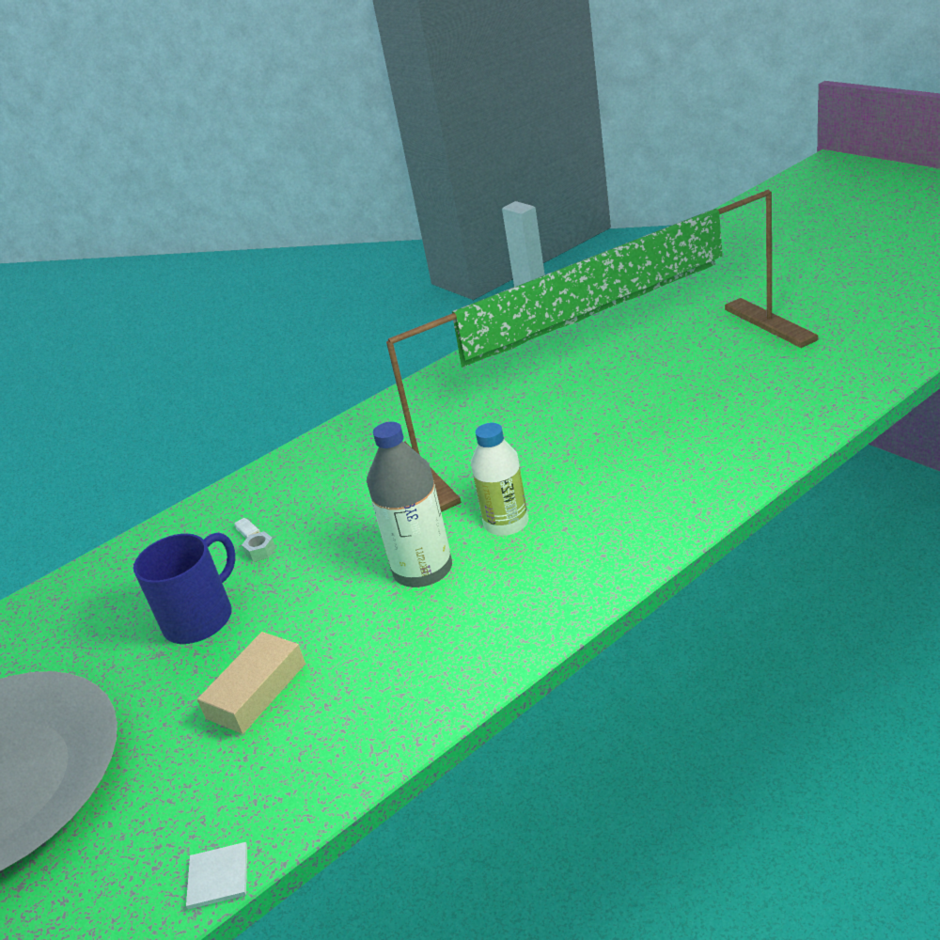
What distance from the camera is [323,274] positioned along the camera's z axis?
3529 mm

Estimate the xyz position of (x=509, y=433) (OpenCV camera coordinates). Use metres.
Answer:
(0.053, -0.048, 1.374)

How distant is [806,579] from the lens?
1957 millimetres

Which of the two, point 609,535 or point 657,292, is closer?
point 609,535

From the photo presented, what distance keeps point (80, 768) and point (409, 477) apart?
42.6cm

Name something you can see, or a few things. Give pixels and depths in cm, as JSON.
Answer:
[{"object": "tile", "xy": [217, 875], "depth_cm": 88.5}, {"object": "USB stick", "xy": [245, 527], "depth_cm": 128.6}]

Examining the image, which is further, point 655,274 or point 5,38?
point 5,38

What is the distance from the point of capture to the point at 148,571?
1148 millimetres

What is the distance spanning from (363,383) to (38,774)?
1923mm

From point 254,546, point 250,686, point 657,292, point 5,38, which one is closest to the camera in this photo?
point 250,686

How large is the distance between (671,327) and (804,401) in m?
0.276

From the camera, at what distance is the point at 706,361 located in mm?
1438

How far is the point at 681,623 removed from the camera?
6.296ft

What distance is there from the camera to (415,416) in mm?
1449

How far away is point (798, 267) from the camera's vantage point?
1.618 metres

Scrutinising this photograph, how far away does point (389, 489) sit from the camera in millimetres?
1080

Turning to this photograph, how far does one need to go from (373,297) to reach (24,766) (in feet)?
7.981

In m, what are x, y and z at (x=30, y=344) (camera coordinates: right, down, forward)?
(-1.457, -0.416, 3.464)
